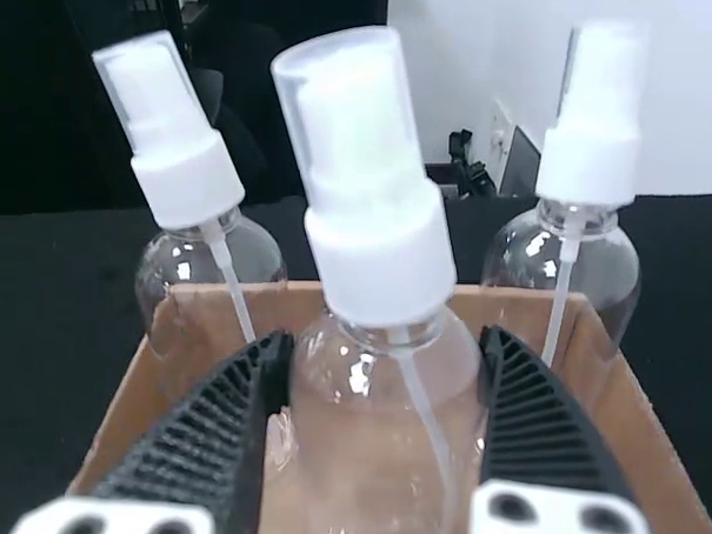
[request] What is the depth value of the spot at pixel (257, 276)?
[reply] Maybe 5.9 inches.
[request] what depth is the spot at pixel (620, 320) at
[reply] That's 6.1 inches.
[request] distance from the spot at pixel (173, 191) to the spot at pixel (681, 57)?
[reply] Best guess: 28.1 inches.
